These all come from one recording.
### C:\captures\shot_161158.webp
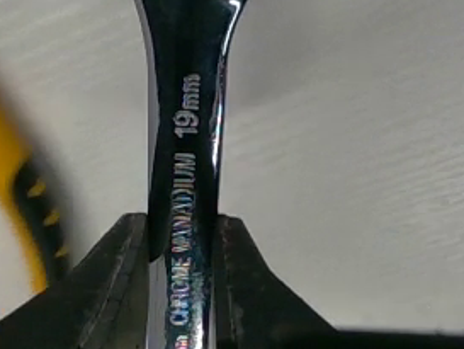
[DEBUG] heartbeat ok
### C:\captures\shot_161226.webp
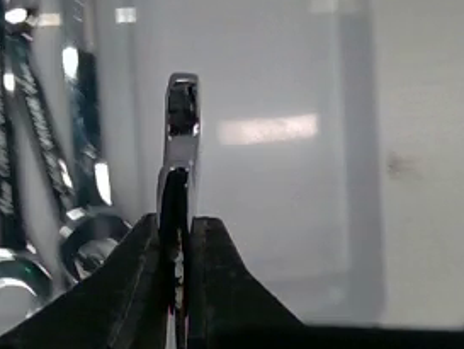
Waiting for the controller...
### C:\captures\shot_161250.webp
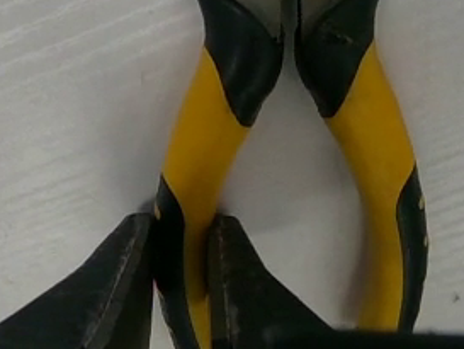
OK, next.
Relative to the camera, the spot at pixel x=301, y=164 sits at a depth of 143 mm.
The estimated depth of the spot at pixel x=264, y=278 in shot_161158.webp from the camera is 105 mm.
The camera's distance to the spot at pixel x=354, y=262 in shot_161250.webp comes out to 156 mm.
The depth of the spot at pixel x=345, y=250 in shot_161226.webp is 330 mm.
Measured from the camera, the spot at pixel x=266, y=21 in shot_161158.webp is 160 mm away.
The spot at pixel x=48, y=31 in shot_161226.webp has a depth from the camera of 282 mm.
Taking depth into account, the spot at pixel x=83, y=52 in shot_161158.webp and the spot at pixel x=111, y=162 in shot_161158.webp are 32 mm apart.
